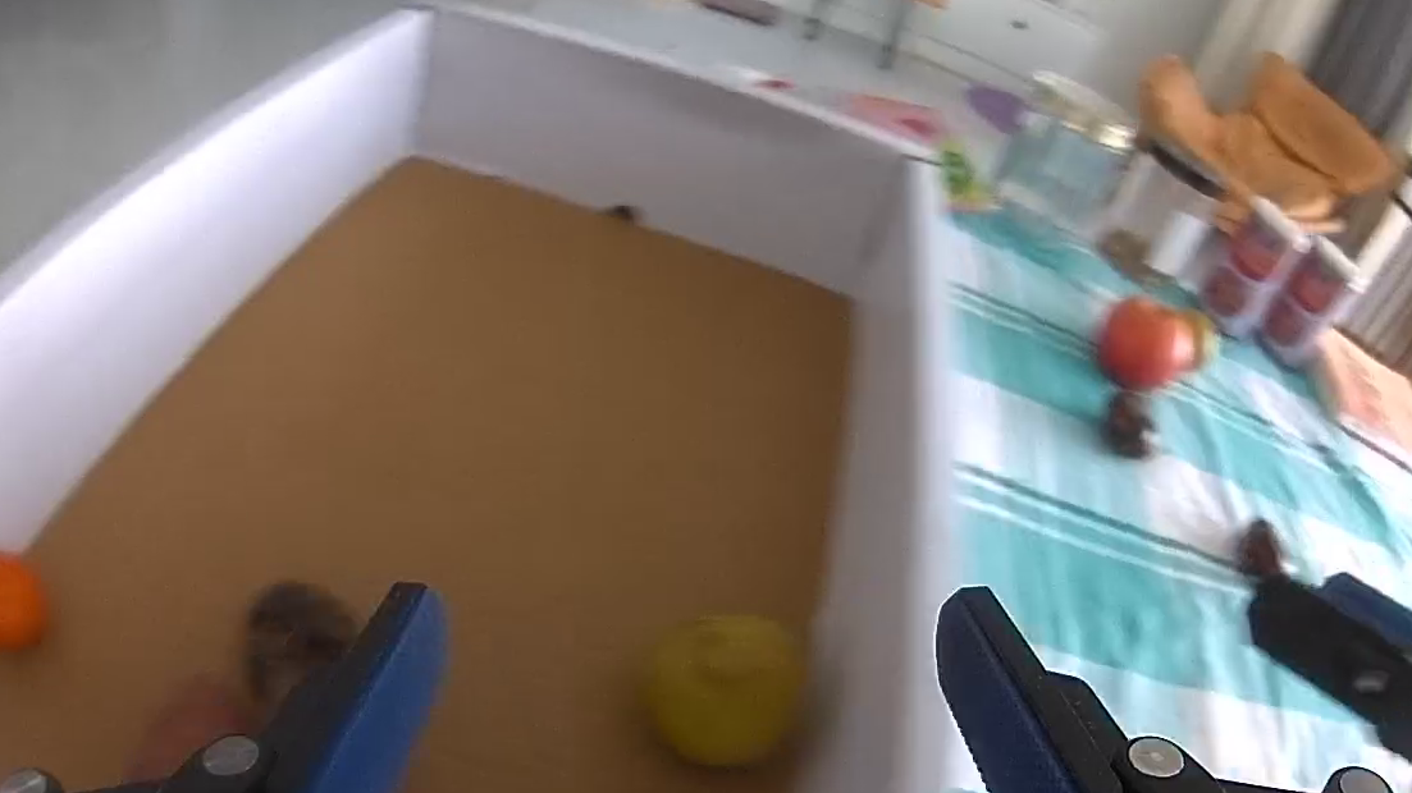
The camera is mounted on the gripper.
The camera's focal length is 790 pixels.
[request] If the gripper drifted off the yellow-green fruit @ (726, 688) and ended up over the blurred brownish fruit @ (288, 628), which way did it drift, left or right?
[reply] left
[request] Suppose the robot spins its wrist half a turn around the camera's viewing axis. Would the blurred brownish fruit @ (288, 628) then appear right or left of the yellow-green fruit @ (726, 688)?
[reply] right
